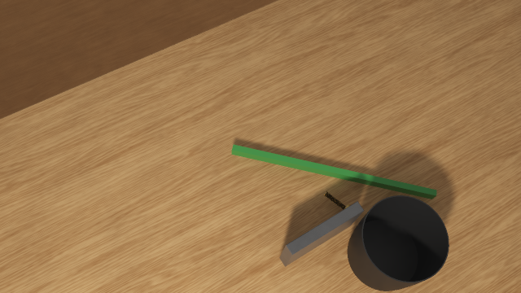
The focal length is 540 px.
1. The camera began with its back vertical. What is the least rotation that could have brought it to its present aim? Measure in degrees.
around 67°
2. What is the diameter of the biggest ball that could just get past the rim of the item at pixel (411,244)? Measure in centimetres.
around 11 cm
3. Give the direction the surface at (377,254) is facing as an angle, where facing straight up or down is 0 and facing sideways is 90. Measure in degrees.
around 0°
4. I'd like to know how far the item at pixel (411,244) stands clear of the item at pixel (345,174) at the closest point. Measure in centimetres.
around 4 cm
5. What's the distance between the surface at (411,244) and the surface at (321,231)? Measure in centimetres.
around 16 cm
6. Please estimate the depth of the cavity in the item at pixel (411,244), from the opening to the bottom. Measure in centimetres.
around 10 cm
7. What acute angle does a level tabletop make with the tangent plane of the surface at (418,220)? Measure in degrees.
around 88°
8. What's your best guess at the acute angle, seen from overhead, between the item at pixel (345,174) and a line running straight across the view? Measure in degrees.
around 12°
